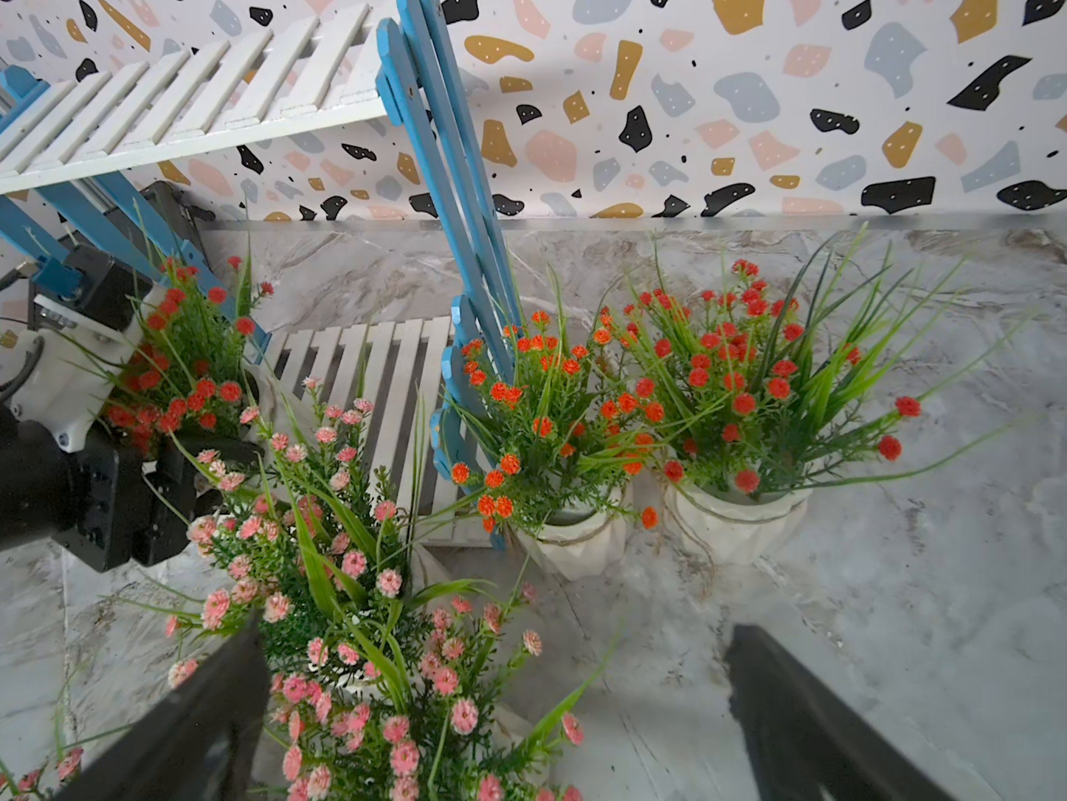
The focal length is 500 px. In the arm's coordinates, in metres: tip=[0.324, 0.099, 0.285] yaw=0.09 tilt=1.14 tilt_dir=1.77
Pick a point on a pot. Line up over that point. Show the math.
Pot: pixel (744, 526)
Where the gripper would land: (577, 721)
Gap right in the picture ≈ 0.095 m
Gap up in the picture ≈ 0.095 m
Picture right, in the arm's axes = (cos(yaw), sin(yaw)) = (cos(0.09), sin(0.09)) = (0.996, 0.090)
Picture up, in the arm's axes = (-sin(yaw), cos(yaw)) = (-0.090, 0.996)
Move = gap right · picture right + gap up · picture up = 0.095 · (0.996, 0.090) + 0.095 · (-0.090, 0.996) = (0.086, 0.103) m
New position = tip + move = (0.324, 0.099) + (0.086, 0.103) = (0.410, 0.202) m
Distance to move = √(0.086² + 0.103²) = 0.134 m
Lined up before the move (within 0.02 m)? 0.134 ≥ 0.02, so no
